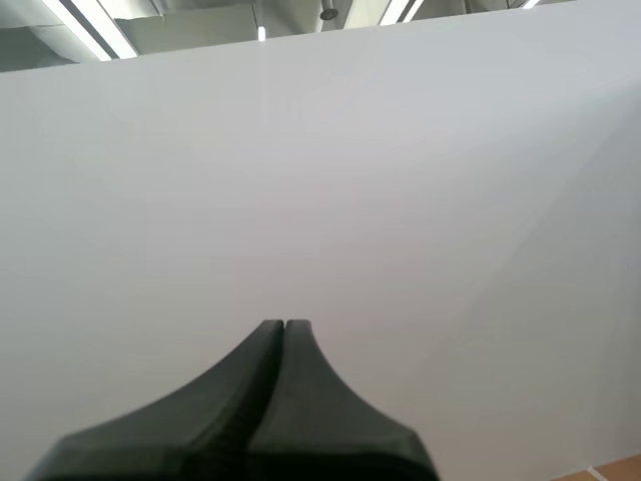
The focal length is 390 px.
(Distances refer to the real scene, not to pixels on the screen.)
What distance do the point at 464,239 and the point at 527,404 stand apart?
30.1cm

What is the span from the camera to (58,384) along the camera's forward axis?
548 millimetres

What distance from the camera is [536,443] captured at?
655 mm

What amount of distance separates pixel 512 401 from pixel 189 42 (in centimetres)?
307.5

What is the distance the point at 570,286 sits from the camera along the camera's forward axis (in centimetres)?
65.7

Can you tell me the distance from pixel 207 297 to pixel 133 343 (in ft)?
0.406

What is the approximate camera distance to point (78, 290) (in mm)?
546

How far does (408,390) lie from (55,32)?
10.037ft

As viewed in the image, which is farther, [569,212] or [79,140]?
[569,212]

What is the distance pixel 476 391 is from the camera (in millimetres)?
638

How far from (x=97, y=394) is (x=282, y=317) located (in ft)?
0.942

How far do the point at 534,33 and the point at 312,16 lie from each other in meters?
2.800

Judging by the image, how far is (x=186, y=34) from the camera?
2828 millimetres

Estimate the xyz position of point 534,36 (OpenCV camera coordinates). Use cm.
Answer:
(34.7, -34.1, 64.7)

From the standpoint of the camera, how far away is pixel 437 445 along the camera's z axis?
63.1cm

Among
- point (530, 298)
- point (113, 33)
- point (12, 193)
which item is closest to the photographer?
point (12, 193)

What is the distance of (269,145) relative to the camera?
58.2cm

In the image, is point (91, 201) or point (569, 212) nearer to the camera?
point (91, 201)

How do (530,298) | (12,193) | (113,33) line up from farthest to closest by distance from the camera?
(113,33) → (530,298) → (12,193)

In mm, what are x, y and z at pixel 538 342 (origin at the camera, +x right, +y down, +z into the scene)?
(355, 173, 651)

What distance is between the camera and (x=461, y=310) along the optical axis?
631mm

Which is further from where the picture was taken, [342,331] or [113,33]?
[113,33]

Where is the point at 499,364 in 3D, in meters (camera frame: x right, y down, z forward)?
(0.285, 0.207, 0.642)
